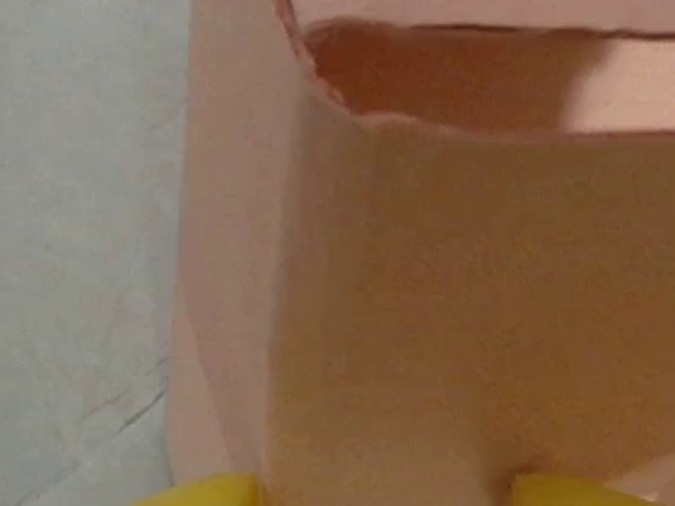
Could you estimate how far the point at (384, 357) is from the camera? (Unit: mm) 74 mm
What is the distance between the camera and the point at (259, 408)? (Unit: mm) 85 mm
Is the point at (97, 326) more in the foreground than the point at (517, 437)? no
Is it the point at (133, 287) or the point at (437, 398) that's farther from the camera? the point at (133, 287)
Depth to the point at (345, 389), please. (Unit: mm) 76 mm
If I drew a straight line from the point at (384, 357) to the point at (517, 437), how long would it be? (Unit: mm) 20 mm
